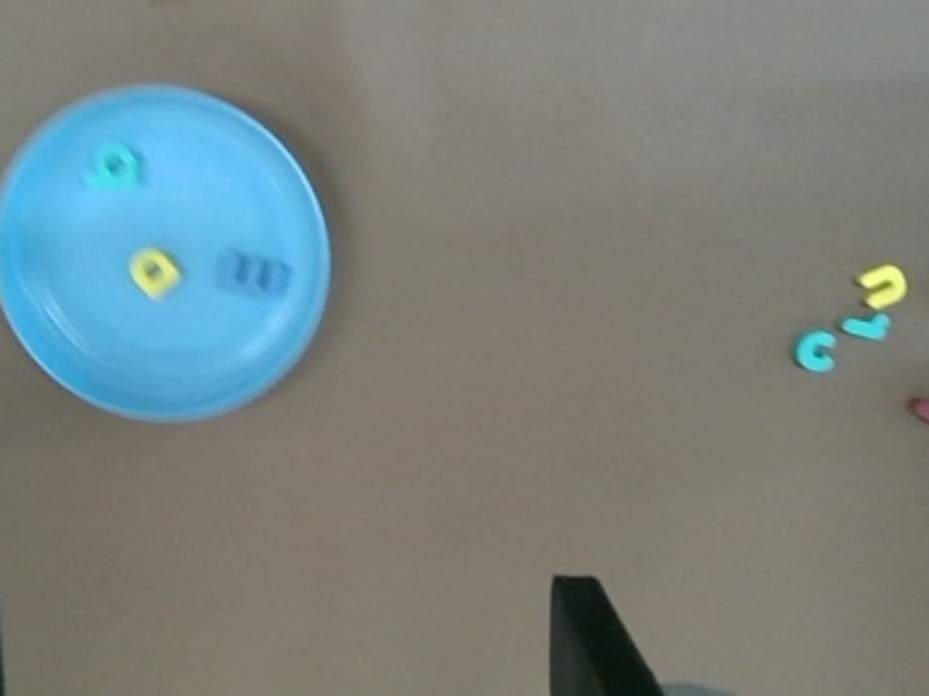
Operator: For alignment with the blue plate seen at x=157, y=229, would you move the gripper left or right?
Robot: left
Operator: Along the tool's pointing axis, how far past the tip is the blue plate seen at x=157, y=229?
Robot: 40.4 cm
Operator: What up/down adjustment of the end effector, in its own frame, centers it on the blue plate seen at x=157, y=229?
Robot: up: 3.7 cm
